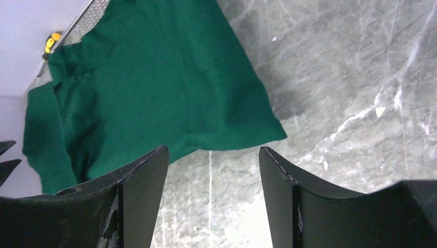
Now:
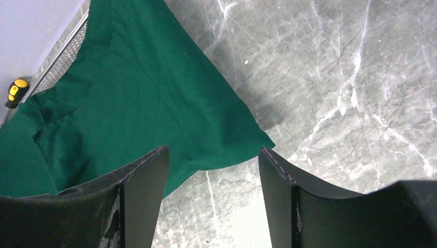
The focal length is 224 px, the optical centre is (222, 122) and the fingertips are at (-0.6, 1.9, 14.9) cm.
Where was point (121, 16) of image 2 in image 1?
out of view
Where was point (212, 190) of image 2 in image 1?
[212, 176]
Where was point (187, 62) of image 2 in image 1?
[205, 24]
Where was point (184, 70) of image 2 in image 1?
[200, 33]
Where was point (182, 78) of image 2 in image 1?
[196, 41]
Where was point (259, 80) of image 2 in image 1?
[285, 62]
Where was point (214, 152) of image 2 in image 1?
[215, 129]
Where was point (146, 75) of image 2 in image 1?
[165, 38]
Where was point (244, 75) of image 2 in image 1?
[269, 53]
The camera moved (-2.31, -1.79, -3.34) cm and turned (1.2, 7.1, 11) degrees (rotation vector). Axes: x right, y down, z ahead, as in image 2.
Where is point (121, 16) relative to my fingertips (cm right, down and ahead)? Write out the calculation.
Same point in image 1: out of view, so can't triangulate
Estimated depth ≈ 30.2 cm
Right of the camera ≈ -13.8 cm
Down from the camera ≈ -14.4 cm
From the fingertips = (right, down, depth) - fingertips = (-13.8, -14.4, 30.2) - (-0.6, 1.9, 14.9) = (-13.2, -16.3, 15.3) cm
If I closed now, would that point be between the fingertips? no
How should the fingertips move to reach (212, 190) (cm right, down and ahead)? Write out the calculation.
Same point in image 1: (212, 176)
Lens distortion: small
Corrected for the turn = (212, 176) rotated by (-1.2, -7.1, -11) degrees = (195, 185)
Shift in x = 195 - 212 = -17 px
Pixels from centre = 195 - 222 = -27 px
Depth = (focal length × move right - pixels from centre × move ahead) / shift = (224 × (-2.31) - (-27) × (-3.34)) / (-17) = (-517.44 - 90.18) / (-17) = -607.62 / (-17) = 35.7 cm
Right of the camera = (x - centre x) × depth / focal length = (212 - 222) × 35.7 / 224 = -1.6 cm
Down from the camera = (y - centre y) × depth / focal length = (190 - 122) × 35.7 / 224 = 10.8 cm
From the fingertips = (right, down, depth) - fingertips = (-1.6, 10.8, 35.7) - (-0.6, 1.9, 14.9) = (-1.0, 8.9, 20.8) cm
If I closed now, would that point be between the fingertips? no
